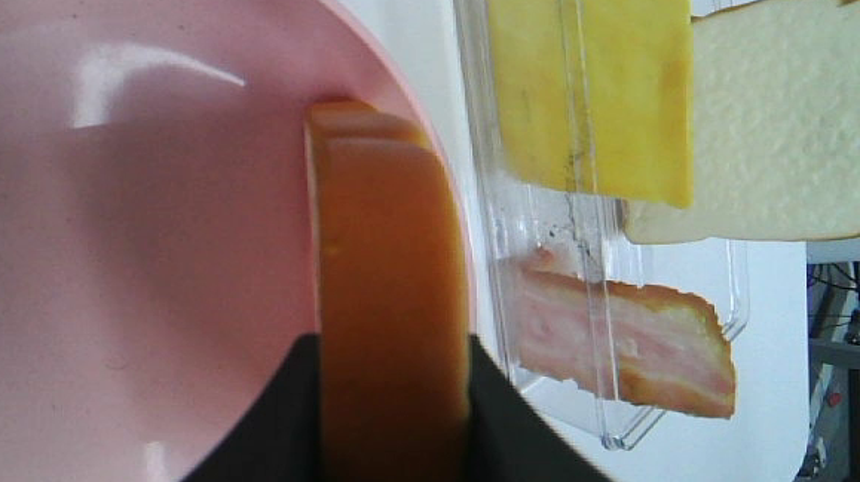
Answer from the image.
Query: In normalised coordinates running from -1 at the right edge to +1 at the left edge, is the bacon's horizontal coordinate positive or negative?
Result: Negative
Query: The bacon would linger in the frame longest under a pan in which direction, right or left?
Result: Right
